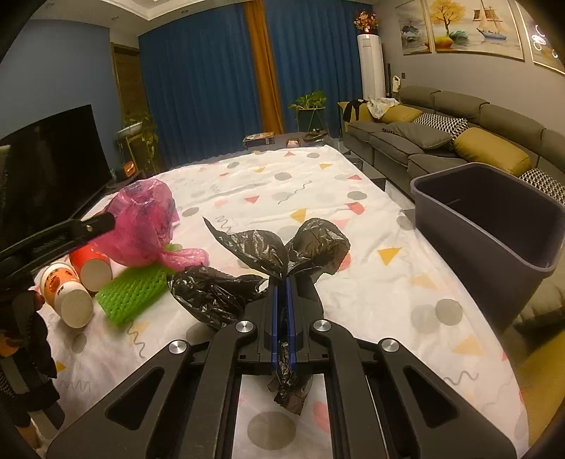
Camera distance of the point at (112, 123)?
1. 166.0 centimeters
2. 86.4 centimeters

1

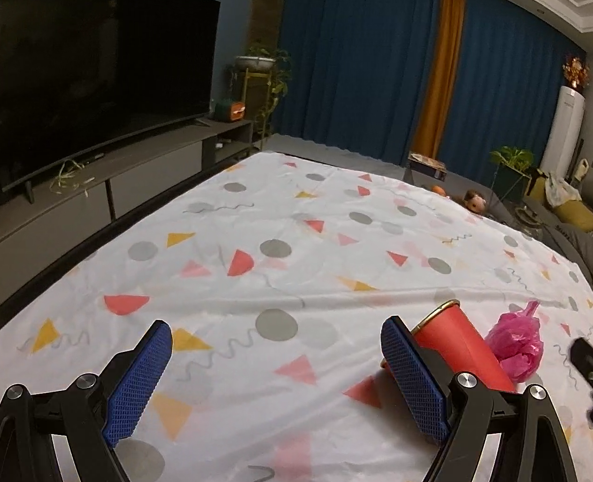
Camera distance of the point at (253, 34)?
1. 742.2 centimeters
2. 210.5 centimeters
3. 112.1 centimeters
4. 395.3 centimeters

2

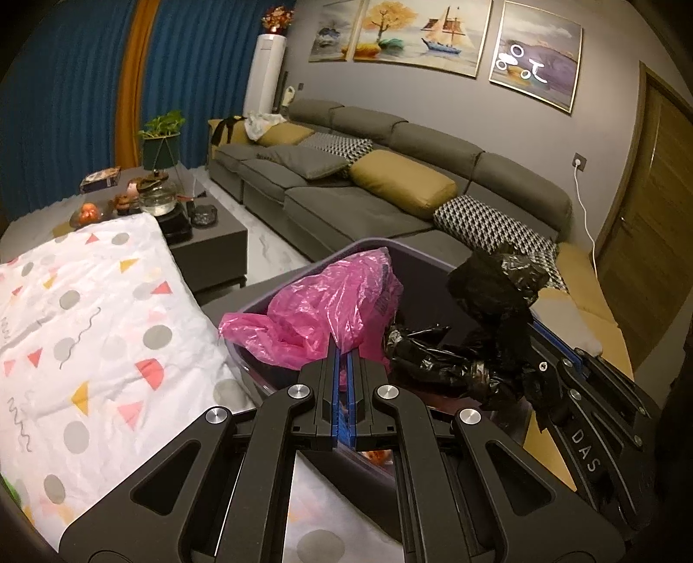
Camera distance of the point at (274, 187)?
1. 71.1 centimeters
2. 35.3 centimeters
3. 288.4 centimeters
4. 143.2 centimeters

4

